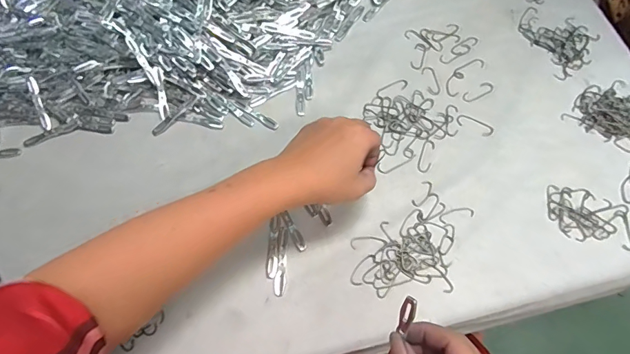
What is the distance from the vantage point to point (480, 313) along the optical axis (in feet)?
1.327

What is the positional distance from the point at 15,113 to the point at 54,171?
0.097m

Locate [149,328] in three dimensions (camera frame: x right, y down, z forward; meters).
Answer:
(-0.161, 0.147, 0.404)

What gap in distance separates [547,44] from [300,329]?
473 mm

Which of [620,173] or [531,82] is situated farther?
[531,82]

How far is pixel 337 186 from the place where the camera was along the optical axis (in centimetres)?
36.6

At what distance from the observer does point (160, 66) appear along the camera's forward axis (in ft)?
1.677

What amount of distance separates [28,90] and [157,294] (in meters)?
0.354

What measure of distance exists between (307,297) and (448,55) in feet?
1.164

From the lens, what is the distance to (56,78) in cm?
51.4

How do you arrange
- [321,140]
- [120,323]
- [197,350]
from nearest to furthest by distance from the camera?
1. [120,323]
2. [321,140]
3. [197,350]

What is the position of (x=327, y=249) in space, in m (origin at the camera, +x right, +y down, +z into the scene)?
(0.013, 0.076, 0.434)

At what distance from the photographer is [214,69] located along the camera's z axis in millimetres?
514

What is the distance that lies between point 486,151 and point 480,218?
0.278 feet

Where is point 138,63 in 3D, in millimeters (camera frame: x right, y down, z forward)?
(-217, -141, 511)

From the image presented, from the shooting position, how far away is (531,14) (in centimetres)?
56.7

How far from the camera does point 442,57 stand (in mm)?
538

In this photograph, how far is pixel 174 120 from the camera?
503mm

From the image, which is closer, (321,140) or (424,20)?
(321,140)

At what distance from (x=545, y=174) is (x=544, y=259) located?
9.7cm

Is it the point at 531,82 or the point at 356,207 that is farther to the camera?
the point at 531,82

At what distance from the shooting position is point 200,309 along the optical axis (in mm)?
413

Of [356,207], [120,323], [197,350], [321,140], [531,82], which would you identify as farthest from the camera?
[531,82]
